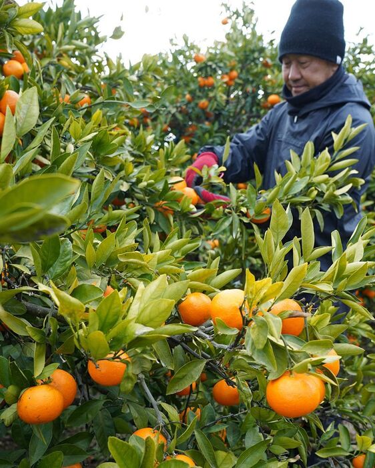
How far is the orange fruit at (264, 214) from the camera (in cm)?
147.3
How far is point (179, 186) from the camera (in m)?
1.532
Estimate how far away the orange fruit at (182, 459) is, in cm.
74.4
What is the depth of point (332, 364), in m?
0.790
